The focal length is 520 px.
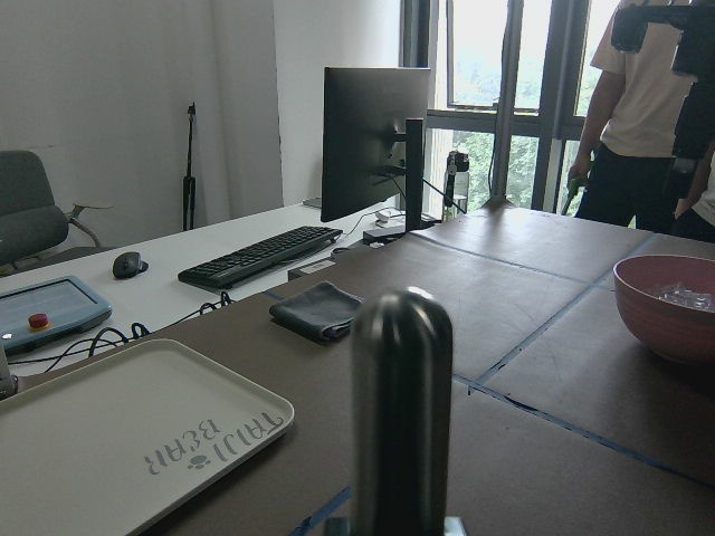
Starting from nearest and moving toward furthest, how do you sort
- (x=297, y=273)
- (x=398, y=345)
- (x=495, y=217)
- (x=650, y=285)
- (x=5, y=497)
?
1. (x=398, y=345)
2. (x=5, y=497)
3. (x=650, y=285)
4. (x=297, y=273)
5. (x=495, y=217)

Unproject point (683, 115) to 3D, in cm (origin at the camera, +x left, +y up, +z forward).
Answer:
(-30.0, 14.4, 47.7)

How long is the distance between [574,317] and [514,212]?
60.0 cm

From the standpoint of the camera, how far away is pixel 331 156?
1094mm

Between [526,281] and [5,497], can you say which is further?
[526,281]

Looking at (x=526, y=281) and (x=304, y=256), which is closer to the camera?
(x=526, y=281)

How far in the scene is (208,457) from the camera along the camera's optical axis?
1.620ft

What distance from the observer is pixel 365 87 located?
3.732 ft

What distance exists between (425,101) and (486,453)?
110.7cm

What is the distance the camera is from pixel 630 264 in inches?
28.73

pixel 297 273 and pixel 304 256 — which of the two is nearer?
pixel 297 273

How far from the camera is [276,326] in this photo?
0.746 metres

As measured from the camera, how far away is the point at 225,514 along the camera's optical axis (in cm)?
43.2

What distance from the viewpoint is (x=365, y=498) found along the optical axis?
102mm

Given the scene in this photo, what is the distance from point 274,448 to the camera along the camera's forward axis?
50.8 cm

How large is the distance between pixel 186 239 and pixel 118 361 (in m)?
0.859

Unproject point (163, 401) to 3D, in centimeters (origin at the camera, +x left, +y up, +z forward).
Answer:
(21.6, -14.5, 57.9)

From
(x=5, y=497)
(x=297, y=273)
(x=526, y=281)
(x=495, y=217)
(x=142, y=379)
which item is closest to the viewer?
(x=5, y=497)

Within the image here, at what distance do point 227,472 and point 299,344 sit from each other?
246 mm

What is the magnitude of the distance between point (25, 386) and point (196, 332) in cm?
21.2

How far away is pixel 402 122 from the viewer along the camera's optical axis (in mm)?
1310

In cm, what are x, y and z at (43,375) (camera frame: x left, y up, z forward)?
(37.7, -12.5, 62.0)

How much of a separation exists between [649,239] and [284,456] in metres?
0.968
